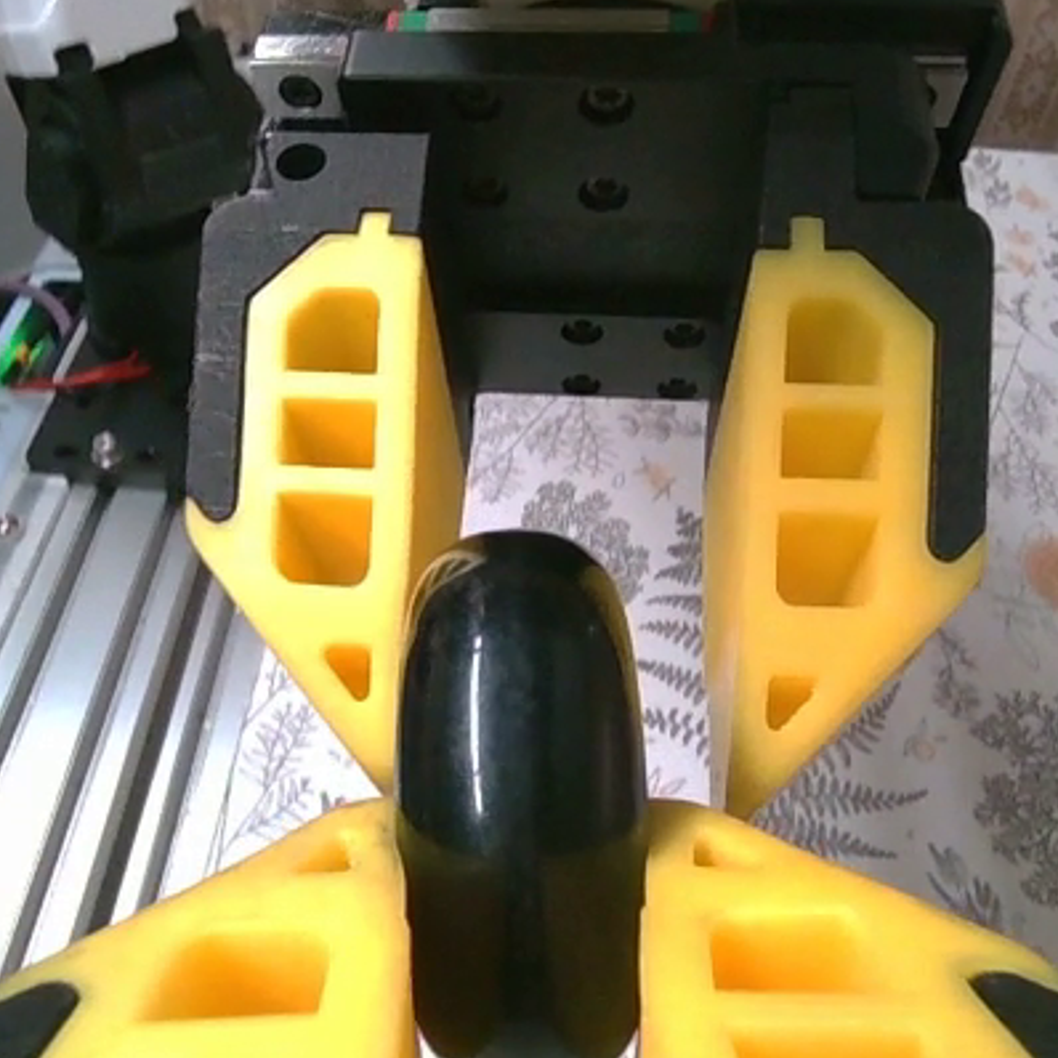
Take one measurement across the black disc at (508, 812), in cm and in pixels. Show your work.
Real size ~ 1.9 cm
Endpoints: (400, 812), (647, 812)
Size in the image = 647 - 400 = 247 px
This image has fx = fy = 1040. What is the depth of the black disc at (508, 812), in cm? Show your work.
Distance from the camera = focal length * real size / size in the image = 1040 * 1.9 / 247 = 8.0 cm
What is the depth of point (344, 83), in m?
0.128
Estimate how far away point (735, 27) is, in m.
0.129
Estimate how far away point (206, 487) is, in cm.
11.7
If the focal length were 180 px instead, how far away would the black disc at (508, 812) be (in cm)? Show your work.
Distance from the camera = focal length * real size / size in the image = 180 * 1.9 / 247 = 1.4 cm
